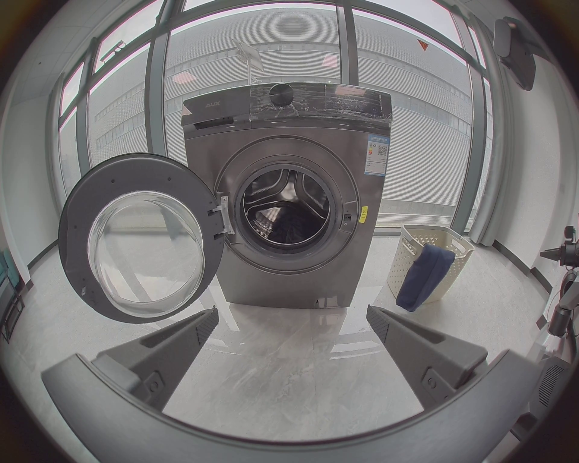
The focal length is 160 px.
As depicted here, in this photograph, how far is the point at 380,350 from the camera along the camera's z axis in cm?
47.5

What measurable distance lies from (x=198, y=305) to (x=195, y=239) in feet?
1.777

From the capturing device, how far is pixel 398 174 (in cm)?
112.2

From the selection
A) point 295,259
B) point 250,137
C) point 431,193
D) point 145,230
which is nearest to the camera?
point 145,230

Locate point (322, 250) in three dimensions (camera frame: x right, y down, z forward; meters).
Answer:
(0.111, 0.068, 0.526)

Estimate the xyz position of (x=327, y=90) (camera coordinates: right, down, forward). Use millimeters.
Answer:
(95, -345, 299)

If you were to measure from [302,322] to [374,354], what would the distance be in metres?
0.330

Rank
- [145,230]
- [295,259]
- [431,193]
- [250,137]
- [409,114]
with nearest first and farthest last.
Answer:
1. [145,230]
2. [250,137]
3. [295,259]
4. [409,114]
5. [431,193]

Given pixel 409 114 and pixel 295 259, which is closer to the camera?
pixel 295 259

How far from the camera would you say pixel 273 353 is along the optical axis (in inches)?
19.74

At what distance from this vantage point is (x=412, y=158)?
1.047 metres

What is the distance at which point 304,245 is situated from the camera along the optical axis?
0.564 m

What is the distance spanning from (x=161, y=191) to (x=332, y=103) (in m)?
0.457

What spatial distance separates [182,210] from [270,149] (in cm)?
27.3

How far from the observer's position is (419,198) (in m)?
1.205

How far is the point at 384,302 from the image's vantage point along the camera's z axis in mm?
683

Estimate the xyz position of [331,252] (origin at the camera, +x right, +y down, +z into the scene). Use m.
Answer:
(0.146, 0.075, 0.526)

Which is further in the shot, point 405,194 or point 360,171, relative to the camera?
point 405,194

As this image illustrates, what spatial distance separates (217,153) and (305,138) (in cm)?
24.2

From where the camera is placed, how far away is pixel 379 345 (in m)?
0.494

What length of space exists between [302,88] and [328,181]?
257 mm

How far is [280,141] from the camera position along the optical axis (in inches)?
14.64

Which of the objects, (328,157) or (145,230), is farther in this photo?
(328,157)
